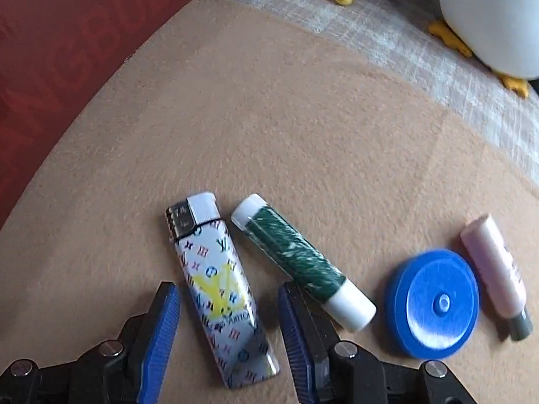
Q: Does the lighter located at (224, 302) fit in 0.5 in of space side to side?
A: no
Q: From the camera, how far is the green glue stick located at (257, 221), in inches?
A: I'd estimate 4.8 in.
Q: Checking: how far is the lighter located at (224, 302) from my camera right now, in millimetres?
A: Roughly 117 mm from the viewpoint.
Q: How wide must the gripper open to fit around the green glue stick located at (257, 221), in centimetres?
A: About 1.5 cm across.
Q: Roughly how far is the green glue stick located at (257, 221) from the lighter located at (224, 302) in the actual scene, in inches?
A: It comes to 1.4 in.
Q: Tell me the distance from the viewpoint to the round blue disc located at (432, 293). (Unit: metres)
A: The round blue disc located at (432, 293) sits about 0.108 m away.
